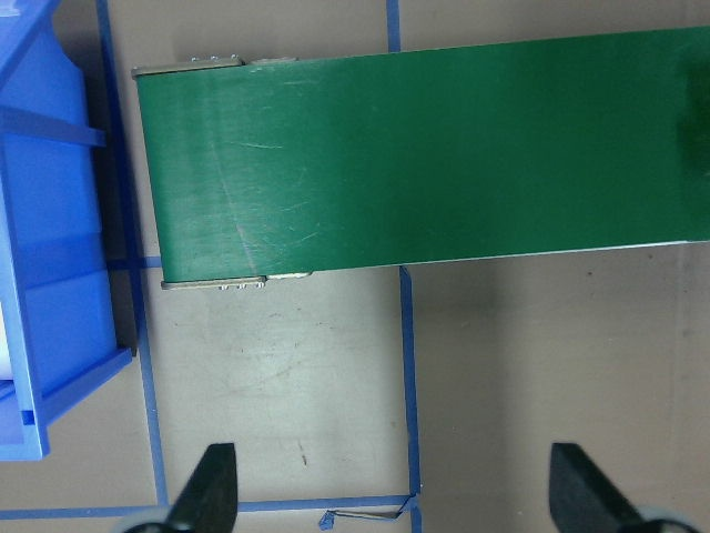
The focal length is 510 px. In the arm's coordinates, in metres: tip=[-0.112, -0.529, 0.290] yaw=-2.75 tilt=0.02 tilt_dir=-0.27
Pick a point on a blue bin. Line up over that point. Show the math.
Blue bin: at (58, 341)
Spot straight below the gripper: (380, 299)
Gap right in the image ~ -0.236 m
Gap up in the image ~ -0.012 m
Image right, in the arm's axes = (cos(yaw), sin(yaw)) = (cos(-2.75), sin(-2.75)) = (-0.924, -0.382)
Image up, in the arm's axes = (-sin(yaw), cos(yaw)) = (0.382, -0.924)
Move = gap right * image right + gap up * image up = -0.236 * (-0.924, -0.382) + (-0.012) * (0.382, -0.924) = (0.213, 0.101) m
New position = tip + move = (-0.112, -0.529) + (0.213, 0.101) = (0.101, -0.428) m
Distance to move = sqrt(0.213**2 + 0.101**2) = 0.236 m
Lined up before moving (within 0.02 m)? 0.236 >= 0.02, so no
